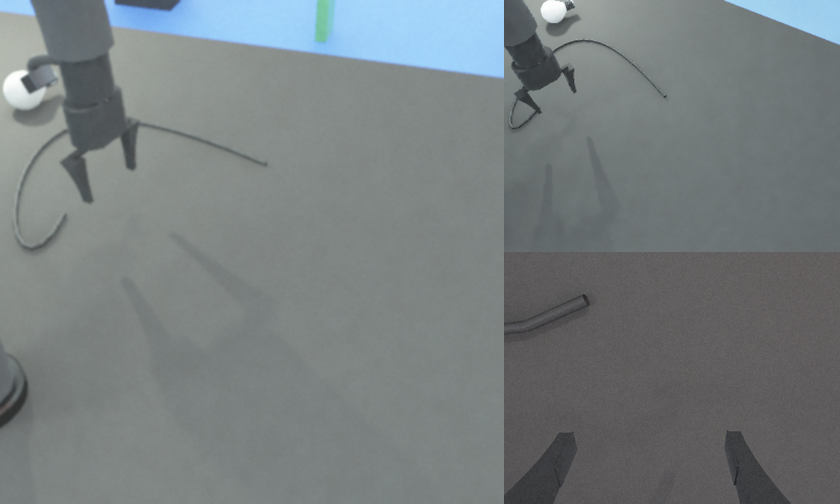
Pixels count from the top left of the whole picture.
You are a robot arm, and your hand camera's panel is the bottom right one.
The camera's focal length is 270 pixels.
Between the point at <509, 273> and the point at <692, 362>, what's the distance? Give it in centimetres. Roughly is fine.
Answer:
approx. 11 cm
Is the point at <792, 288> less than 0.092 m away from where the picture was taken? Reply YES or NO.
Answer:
NO
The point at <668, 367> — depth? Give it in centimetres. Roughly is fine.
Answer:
approx. 17 cm
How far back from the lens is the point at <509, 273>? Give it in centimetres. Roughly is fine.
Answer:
approx. 14 cm
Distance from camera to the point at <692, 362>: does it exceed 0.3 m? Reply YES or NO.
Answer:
NO
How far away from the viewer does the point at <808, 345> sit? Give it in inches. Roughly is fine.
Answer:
approx. 6 in
